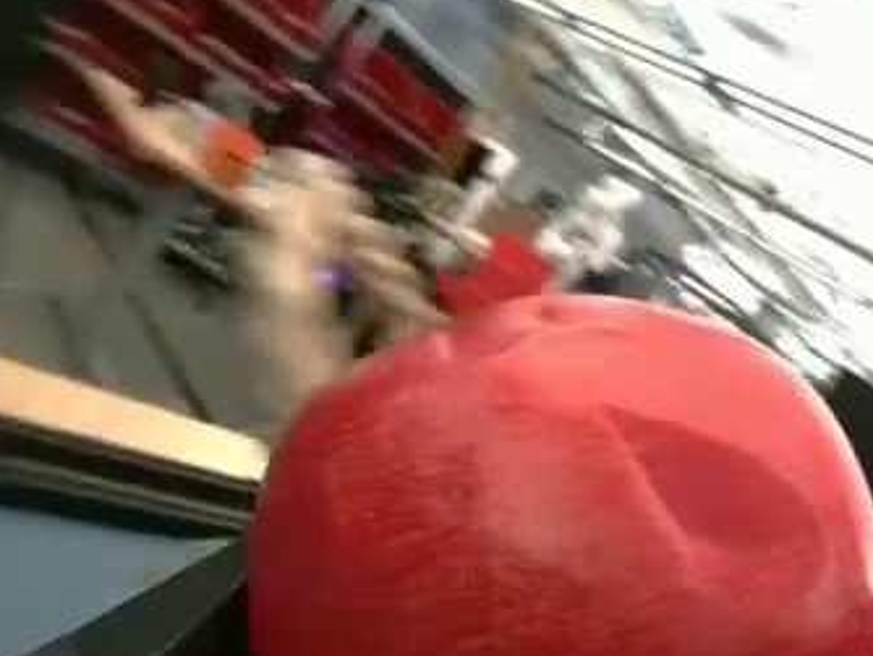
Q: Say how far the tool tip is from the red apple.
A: Roughly 3.6 centimetres.
